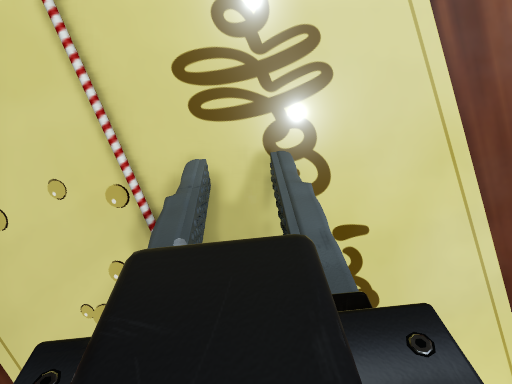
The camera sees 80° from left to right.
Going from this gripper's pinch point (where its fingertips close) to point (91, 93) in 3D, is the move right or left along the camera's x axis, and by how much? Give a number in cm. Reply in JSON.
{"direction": "left", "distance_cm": 9.4}

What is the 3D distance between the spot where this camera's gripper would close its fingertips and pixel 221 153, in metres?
0.044

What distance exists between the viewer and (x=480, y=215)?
221 millimetres

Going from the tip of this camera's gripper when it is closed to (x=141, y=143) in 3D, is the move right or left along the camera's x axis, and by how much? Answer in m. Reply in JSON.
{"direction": "left", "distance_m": 0.067}

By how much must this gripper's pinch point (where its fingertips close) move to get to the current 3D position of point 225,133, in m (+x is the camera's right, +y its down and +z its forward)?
(-0.011, -0.026, 0.037)

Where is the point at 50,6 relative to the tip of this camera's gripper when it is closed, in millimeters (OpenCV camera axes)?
(-112, -97, 13)

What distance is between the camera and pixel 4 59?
7.55 inches

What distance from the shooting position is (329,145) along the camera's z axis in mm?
208

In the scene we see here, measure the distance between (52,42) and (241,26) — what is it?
0.386 feet

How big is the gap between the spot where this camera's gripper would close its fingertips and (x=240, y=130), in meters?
0.046

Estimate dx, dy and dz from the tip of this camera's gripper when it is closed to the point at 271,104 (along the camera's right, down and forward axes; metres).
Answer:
(0.019, -0.045, 0.033)

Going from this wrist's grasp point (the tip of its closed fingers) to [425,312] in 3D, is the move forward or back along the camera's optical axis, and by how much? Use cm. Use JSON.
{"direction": "back", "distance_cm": 10.7}

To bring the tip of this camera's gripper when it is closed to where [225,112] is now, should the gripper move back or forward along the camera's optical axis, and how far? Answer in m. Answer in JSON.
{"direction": "forward", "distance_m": 0.034}

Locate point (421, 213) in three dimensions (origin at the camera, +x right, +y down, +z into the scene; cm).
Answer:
(11.8, 1.5, 22.0)

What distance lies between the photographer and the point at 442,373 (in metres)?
0.051

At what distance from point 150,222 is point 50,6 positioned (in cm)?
14.2

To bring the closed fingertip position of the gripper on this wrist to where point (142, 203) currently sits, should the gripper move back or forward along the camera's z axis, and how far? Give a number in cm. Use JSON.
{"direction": "forward", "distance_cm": 3.9}

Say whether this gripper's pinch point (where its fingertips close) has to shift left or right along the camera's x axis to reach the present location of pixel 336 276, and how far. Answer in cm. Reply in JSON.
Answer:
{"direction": "right", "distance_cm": 3.1}

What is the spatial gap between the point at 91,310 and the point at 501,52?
13.27 inches

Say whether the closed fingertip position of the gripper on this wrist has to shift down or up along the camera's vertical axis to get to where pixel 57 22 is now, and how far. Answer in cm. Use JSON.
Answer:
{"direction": "up", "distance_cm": 8.8}
